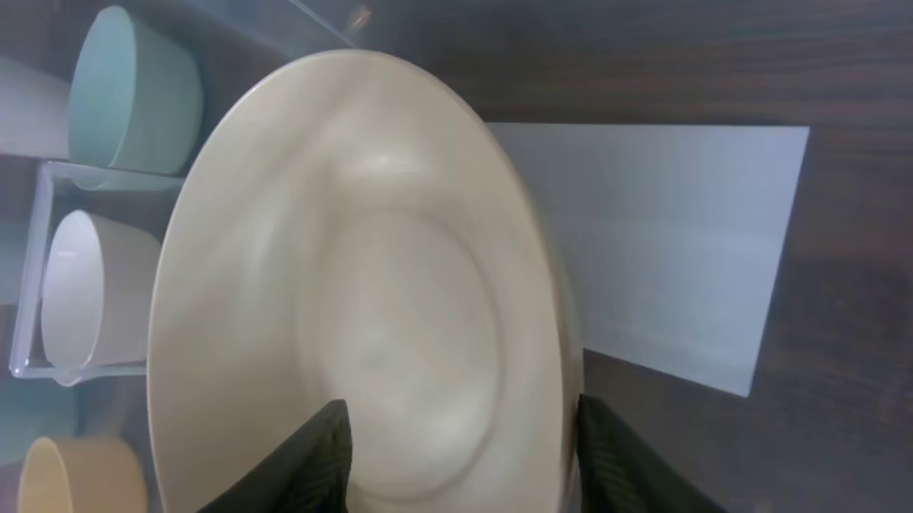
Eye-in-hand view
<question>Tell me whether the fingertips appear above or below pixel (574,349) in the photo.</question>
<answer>below</answer>
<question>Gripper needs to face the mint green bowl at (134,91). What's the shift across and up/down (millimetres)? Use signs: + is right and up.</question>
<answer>[-194, 46]</answer>
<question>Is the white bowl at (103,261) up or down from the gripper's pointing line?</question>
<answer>down</answer>
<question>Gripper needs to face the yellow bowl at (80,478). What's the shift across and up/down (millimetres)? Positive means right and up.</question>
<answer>[-245, -187]</answer>
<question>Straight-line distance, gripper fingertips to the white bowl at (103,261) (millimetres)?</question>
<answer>291</answer>
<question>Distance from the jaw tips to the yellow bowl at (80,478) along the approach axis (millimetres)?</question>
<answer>139</answer>
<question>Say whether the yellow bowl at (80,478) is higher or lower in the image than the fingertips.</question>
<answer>lower</answer>
